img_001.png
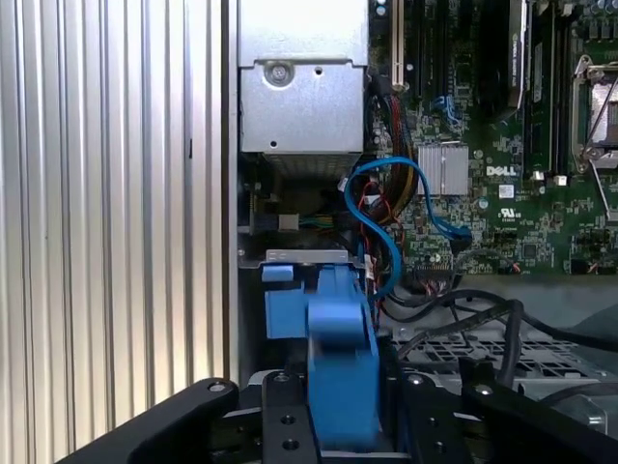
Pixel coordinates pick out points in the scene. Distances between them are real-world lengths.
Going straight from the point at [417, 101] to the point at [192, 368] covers 32.1 cm.
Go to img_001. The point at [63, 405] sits 36.7 cm from the camera.
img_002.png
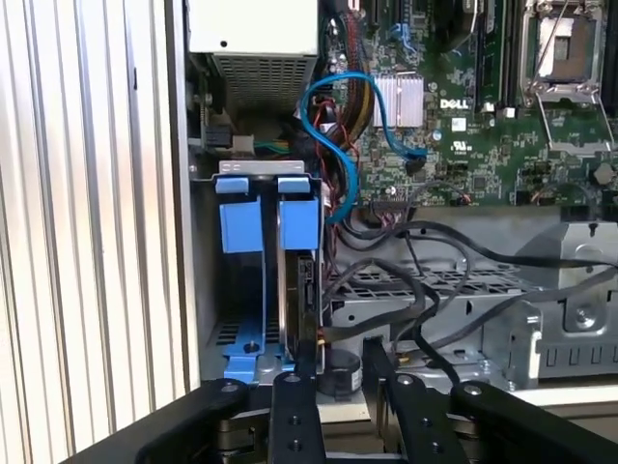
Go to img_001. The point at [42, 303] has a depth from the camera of 36.5 cm.
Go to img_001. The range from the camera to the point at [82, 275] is 36.3 cm.
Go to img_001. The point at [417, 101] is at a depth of 33.4 cm.
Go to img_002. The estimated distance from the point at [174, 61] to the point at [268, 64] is 4.7 cm.
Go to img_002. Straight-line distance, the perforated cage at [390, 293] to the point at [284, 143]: 13.6 cm.
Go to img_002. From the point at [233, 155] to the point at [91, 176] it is 16.8 cm.
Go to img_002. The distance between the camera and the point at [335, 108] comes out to 30.2 cm.
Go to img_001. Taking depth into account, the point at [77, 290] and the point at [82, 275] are 1.5 cm apart.
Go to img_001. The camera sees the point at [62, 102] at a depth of 35.7 cm.
